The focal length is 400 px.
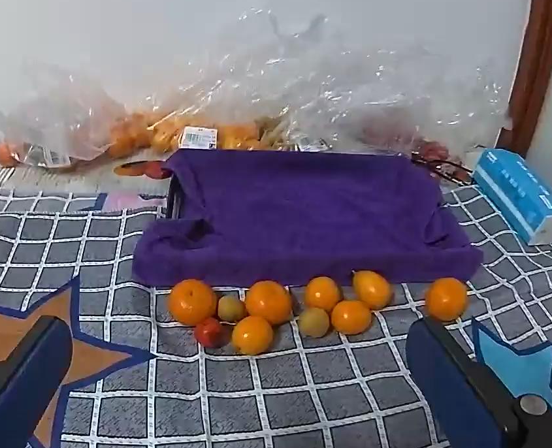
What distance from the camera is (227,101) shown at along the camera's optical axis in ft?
1.844

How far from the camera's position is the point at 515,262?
42.9 cm

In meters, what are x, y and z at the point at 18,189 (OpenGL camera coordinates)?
(-0.336, 0.042, -0.449)

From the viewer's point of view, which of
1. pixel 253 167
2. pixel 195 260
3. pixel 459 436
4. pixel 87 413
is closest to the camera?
pixel 459 436

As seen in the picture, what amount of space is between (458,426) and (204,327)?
0.258 metres

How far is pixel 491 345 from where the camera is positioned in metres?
0.344

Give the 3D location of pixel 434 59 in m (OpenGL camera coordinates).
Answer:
(0.205, 0.204, -0.453)

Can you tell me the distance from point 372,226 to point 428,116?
0.293 meters

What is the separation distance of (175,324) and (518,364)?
32.6cm

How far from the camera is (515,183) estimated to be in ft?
1.597

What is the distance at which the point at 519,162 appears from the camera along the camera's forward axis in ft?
1.717

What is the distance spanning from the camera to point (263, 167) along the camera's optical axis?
526 mm

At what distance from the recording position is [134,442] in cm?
24.0

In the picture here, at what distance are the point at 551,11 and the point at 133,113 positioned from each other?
80.3 cm

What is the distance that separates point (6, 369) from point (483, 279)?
0.456 metres

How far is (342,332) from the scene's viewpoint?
342 millimetres

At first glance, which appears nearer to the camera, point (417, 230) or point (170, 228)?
point (170, 228)

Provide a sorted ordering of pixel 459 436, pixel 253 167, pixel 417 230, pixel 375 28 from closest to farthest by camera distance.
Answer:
pixel 459 436
pixel 417 230
pixel 253 167
pixel 375 28

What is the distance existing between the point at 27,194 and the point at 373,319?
0.435 m

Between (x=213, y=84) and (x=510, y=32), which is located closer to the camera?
(x=213, y=84)

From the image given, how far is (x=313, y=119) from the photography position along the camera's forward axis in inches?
21.68

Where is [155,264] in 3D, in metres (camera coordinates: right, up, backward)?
(-0.110, -0.038, -0.355)

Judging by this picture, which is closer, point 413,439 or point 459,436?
point 459,436
